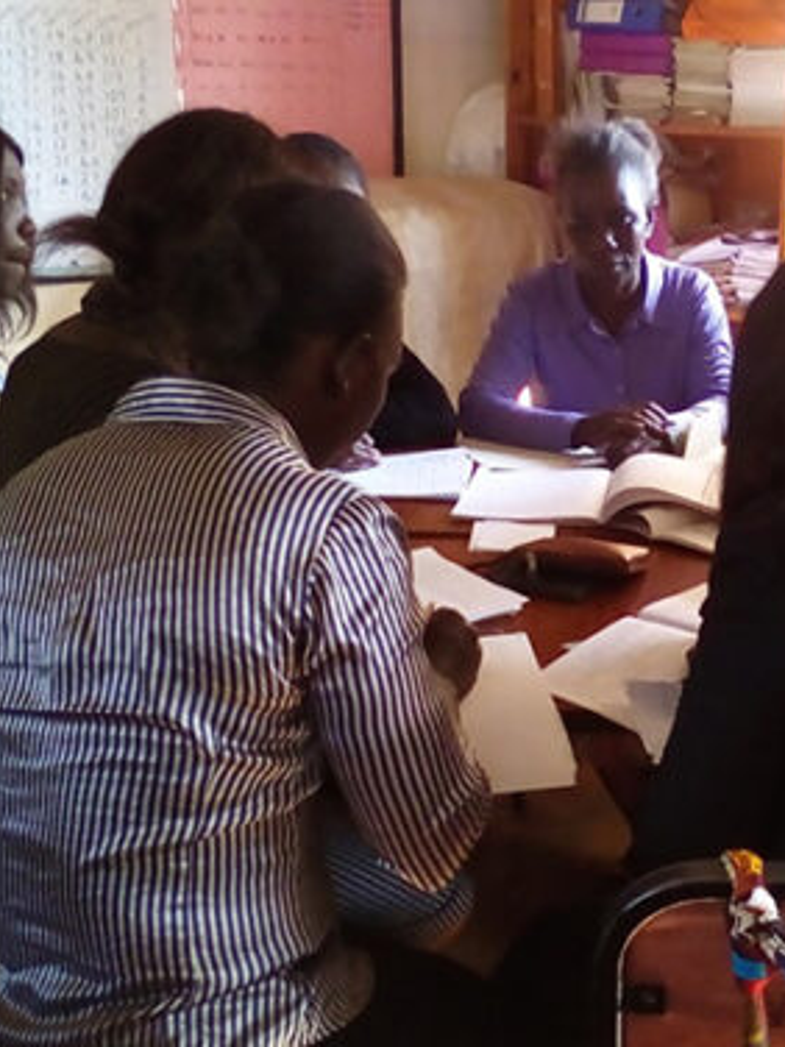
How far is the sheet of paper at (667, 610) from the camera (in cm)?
166.7
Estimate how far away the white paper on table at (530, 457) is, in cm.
236.8
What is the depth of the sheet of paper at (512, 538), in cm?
194.1
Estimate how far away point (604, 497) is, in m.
2.002
